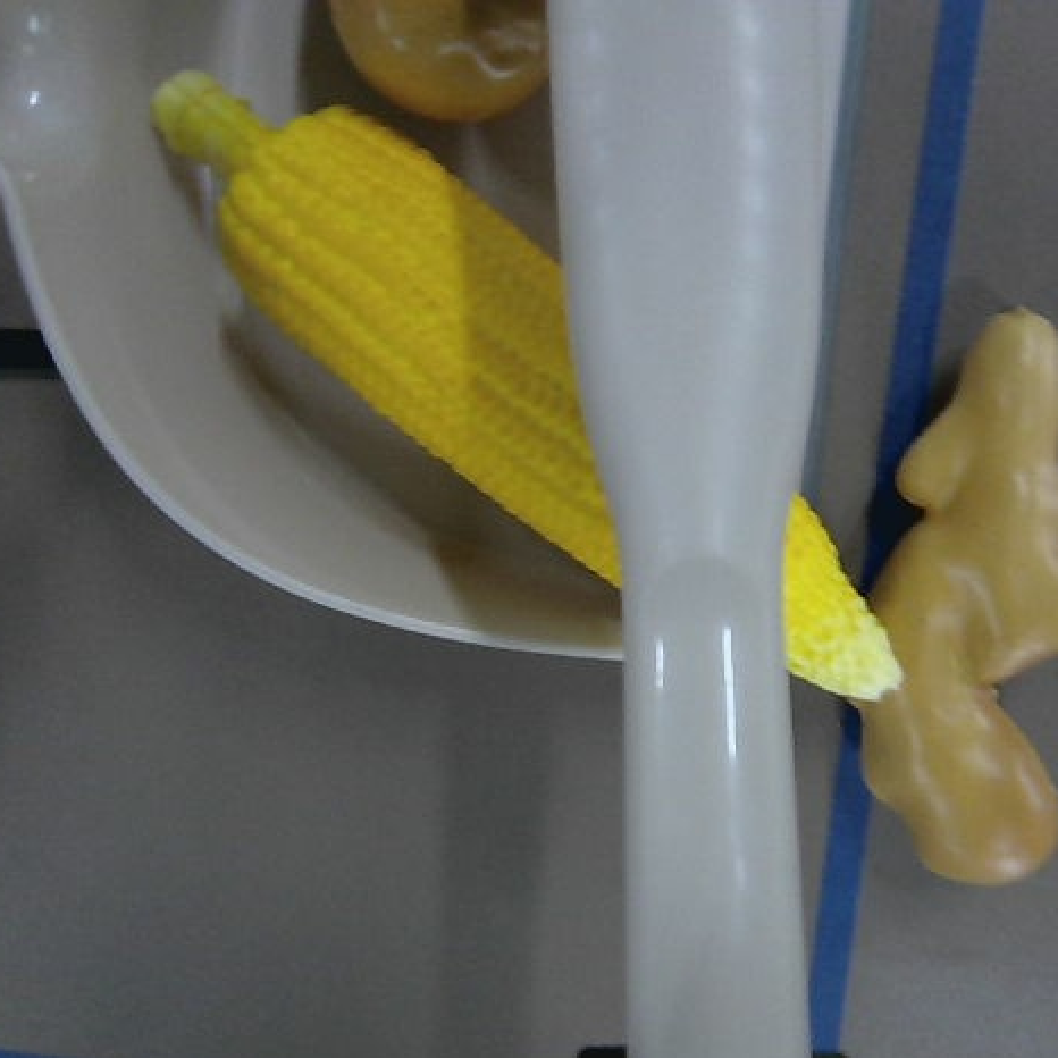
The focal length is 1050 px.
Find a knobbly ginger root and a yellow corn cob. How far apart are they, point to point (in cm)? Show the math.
Knobbly ginger root: at (981, 595), depth ≈ 23.7 cm
Yellow corn cob: at (398, 278), depth ≈ 21.4 cm
Difference in the image plane ≈ 14.3 cm
Depth difference = 23.7 − 21.4 = 2.3 cm
Straight-line distance = √(difference in the image plane² + depth difference²) = √(14.3² + 2.3²) = 14.5 cm
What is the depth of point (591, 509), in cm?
21.9
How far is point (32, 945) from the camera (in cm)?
30.1
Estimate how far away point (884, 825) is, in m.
0.275
